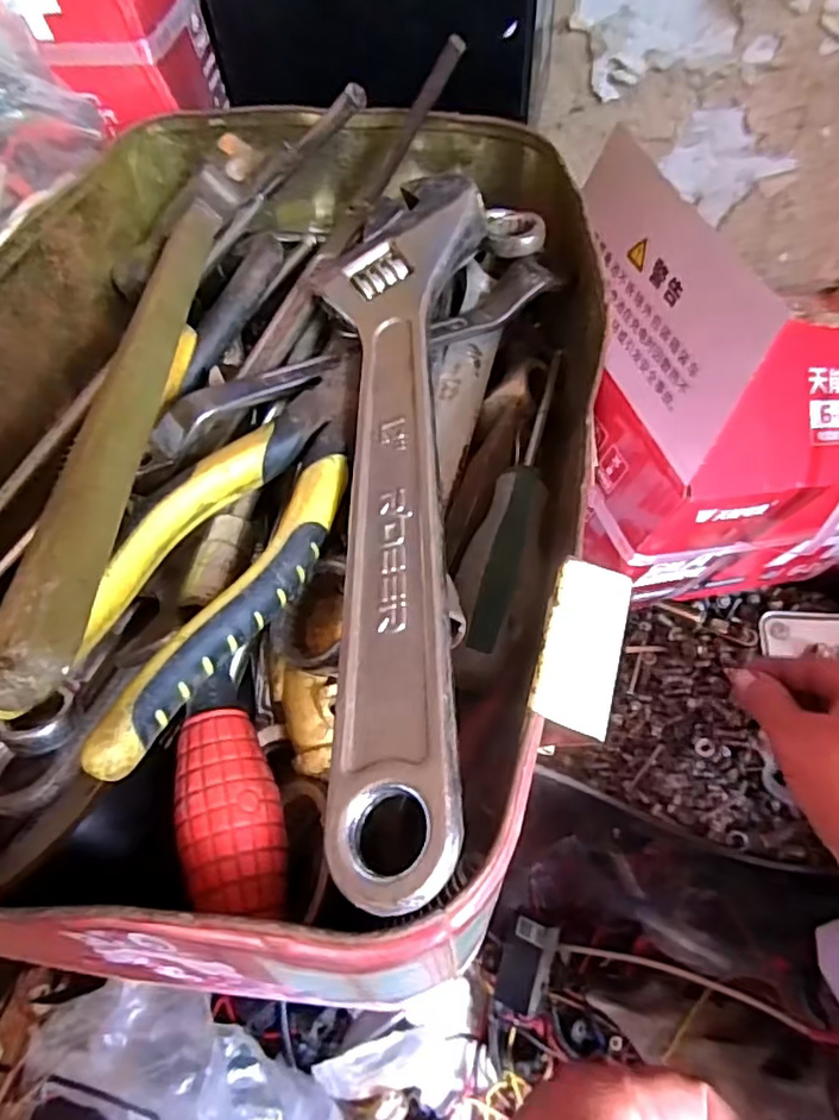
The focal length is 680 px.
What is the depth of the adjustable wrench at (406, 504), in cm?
21.9
